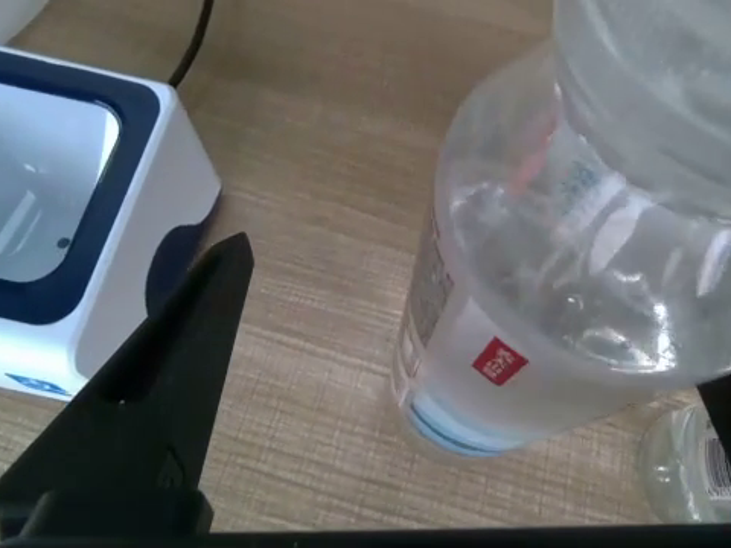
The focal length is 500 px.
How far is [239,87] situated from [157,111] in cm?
10.1

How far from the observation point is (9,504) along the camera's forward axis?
6.6 cm

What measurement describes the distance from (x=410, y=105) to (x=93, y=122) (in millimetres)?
154

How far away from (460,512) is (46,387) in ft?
0.518

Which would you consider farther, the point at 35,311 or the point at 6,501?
the point at 35,311

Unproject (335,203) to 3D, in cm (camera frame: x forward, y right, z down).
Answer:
(24.5, -1.4, -3.4)

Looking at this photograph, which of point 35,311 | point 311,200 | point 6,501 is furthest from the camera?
point 311,200

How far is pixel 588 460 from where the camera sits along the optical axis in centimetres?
20.1

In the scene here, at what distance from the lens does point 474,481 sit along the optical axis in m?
0.197

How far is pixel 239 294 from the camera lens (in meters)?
0.115

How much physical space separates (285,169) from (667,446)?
20.9cm

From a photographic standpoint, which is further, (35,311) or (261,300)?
(261,300)

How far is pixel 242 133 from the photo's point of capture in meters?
0.259

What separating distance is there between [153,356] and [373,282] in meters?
0.150

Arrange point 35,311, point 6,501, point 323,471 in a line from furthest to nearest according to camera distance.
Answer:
1. point 323,471
2. point 35,311
3. point 6,501

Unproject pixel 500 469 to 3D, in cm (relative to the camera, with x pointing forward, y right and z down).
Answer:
(19.9, 5.5, 8.0)

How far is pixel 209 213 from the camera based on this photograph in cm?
23.0

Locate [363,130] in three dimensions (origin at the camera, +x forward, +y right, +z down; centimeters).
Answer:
(26.4, -0.1, -7.6)

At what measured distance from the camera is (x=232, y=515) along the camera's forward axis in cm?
19.0

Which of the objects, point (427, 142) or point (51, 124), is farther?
point (427, 142)

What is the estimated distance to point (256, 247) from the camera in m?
0.234

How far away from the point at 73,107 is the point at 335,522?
0.587 ft

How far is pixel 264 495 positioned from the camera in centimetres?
19.3
